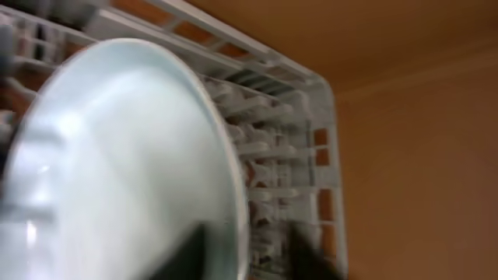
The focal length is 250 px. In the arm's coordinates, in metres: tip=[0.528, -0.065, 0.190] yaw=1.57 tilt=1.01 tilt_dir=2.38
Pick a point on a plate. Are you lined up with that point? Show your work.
Plate: at (117, 155)
Spot straight below the gripper: (153, 220)
Error right in the image ~ -0.013 m
Error up in the image ~ 0.038 m
Image right, in the arm's axes = (cos(yaw), sin(yaw)) = (cos(1.57), sin(1.57)) = (0.001, 1.000)
Image up, in the arm's axes = (-sin(yaw), cos(yaw)) = (-1.000, 0.001)
Move = error right * image right + error up * image up = -0.013 * (0.001, 1.000) + 0.038 * (-1.000, 0.001) = (-0.038, -0.013) m
Goal = tip + move = (0.528, -0.065) + (-0.038, -0.013) = (0.490, -0.078) m
Distance to move = sqrt((-0.038)**2 + (-0.013)**2) = 0.040 m
Lined up (within 0.02 m)? 0.040 >= 0.02, so no
